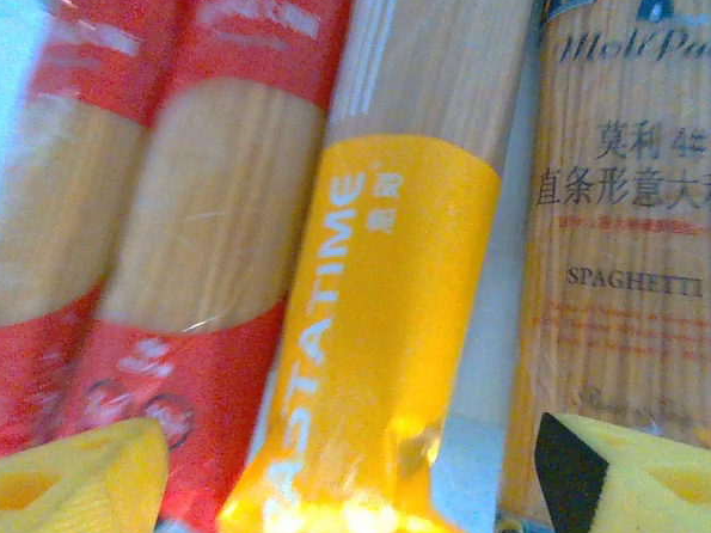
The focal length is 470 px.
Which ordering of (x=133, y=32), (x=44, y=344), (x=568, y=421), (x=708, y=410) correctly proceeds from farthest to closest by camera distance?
(x=133, y=32)
(x=44, y=344)
(x=708, y=410)
(x=568, y=421)

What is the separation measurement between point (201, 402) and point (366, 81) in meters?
0.14

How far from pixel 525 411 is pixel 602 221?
73 millimetres

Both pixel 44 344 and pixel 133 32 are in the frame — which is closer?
pixel 44 344

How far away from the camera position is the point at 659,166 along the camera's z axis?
6.48 inches

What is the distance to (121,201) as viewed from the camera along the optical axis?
21.3cm

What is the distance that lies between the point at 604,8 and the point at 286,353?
0.18m

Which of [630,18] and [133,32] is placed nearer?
[630,18]

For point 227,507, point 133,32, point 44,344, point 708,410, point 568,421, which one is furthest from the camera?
point 133,32

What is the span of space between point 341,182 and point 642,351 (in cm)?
11.8

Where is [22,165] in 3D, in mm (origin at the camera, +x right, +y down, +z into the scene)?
(-155, -47, 212)

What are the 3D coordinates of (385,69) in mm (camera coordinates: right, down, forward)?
(12, -81, 194)

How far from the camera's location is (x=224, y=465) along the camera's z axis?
0.574 ft

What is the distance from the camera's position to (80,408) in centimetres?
18.3

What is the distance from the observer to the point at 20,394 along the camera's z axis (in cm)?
18.9

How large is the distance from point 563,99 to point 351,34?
0.10m

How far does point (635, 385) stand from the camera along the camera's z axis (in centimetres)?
15.1

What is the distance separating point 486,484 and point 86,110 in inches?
9.32

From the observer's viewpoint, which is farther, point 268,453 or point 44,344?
point 44,344

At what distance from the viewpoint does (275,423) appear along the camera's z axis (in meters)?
0.16

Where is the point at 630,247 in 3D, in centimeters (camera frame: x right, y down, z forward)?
(9.3, -0.6, 16.1)

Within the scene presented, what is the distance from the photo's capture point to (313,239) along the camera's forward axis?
18.0 cm

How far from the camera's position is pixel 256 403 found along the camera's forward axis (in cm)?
19.0
